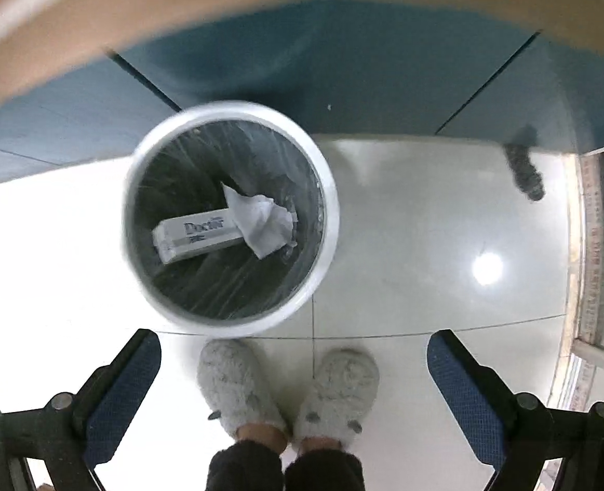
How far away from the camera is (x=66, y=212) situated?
0.561 meters

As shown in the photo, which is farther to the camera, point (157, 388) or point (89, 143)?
point (157, 388)

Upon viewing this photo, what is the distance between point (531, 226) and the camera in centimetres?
51.6

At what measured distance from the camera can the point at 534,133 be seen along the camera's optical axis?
0.400 m

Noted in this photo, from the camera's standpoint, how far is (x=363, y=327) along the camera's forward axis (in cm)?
54.6

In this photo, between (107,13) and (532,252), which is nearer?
(107,13)

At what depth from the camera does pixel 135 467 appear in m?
0.589

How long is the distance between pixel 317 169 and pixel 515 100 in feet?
0.856

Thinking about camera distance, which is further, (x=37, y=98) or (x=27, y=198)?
(x=27, y=198)

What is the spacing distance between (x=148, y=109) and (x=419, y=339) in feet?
1.835

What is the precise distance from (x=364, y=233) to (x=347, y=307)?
0.430 feet

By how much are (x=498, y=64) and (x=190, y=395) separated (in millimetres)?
703

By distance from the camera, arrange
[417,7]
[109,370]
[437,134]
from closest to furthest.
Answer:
1. [109,370]
2. [417,7]
3. [437,134]

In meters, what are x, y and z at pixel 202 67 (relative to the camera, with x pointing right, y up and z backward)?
(-0.085, 0.153, -0.239)

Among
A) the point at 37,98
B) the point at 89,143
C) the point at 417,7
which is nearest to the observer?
the point at 417,7

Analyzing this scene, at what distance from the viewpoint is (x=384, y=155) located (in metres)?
0.523

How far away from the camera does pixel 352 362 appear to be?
1.678 ft

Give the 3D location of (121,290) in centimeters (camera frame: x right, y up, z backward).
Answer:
(-35.8, -9.1, -56.4)

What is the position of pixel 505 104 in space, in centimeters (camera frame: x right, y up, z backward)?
(24.6, 16.9, -30.5)

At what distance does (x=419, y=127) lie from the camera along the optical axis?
456 mm

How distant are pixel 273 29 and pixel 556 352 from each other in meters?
0.792

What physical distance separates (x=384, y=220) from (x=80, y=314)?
0.652 meters

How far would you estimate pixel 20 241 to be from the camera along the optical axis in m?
0.574
